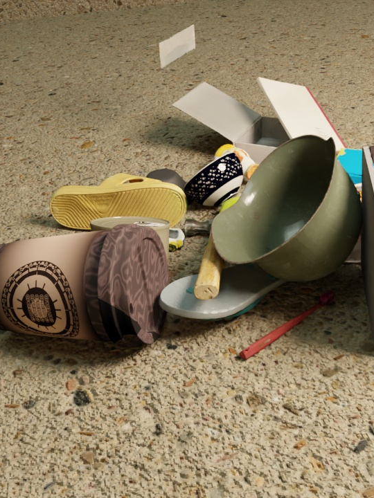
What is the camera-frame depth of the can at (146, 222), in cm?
102.3
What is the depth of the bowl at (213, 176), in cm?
121.1
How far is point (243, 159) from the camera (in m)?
1.280
